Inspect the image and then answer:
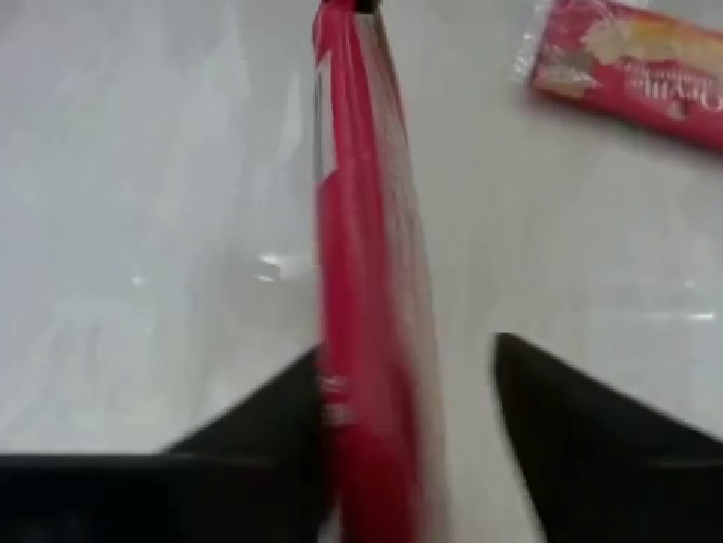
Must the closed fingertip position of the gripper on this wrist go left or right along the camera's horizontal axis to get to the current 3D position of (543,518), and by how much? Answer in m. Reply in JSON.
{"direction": "right", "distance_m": 0.018}

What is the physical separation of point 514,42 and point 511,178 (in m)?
0.114

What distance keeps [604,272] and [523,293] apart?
0.042 m

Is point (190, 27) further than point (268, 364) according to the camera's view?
Yes

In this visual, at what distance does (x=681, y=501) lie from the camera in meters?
0.049

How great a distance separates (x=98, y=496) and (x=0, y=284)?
0.191m

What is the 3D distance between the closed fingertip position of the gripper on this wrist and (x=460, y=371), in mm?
81

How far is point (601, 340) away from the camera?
0.196 meters

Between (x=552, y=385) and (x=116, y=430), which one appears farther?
(x=116, y=430)

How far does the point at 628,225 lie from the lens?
0.230 metres

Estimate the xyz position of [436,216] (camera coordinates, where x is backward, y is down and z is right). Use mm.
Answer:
(-221, -25, 34)

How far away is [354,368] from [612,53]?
286 mm

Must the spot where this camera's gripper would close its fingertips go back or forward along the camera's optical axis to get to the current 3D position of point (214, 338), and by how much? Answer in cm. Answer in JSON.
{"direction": "forward", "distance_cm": 7.4}

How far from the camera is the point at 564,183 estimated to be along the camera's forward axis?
24.0 cm

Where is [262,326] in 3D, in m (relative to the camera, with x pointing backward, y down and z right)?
(-0.187, 0.021, -0.037)

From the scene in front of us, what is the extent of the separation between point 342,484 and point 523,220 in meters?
0.180

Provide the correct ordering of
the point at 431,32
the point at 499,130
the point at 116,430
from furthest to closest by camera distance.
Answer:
the point at 431,32
the point at 499,130
the point at 116,430

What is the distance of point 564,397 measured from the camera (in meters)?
0.073

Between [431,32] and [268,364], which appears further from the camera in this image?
[431,32]

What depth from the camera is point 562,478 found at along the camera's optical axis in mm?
74

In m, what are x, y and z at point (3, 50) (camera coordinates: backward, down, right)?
(-0.252, -0.112, -0.182)

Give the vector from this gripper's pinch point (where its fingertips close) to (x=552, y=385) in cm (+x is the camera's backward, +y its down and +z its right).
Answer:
(3.3, -0.2, 1.7)

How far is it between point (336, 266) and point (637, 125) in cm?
25.5

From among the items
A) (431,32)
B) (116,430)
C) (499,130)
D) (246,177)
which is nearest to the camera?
(116,430)

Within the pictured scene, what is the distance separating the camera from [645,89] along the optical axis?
10.31 inches

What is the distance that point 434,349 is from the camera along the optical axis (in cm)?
18.6

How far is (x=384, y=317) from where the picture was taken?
7.6 cm
